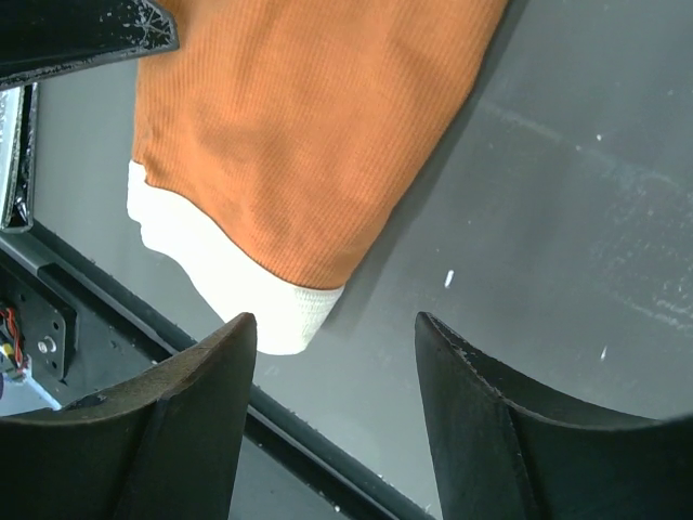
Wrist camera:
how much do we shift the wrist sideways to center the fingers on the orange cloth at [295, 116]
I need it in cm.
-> left by 1.6 centimeters
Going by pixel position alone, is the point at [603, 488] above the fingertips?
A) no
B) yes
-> A
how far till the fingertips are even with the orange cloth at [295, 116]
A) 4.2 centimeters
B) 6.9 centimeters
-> B
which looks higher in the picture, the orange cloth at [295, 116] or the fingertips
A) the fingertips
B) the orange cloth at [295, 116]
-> B
